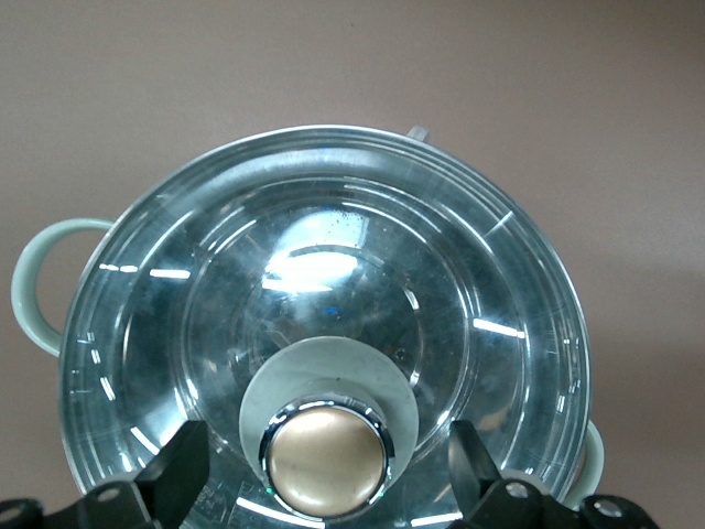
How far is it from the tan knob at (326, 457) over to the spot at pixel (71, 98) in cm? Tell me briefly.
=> Somewhere around 32.1cm.
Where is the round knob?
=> on the glass lid
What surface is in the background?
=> a plain brownish surface
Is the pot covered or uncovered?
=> The pot is covered with its lid.
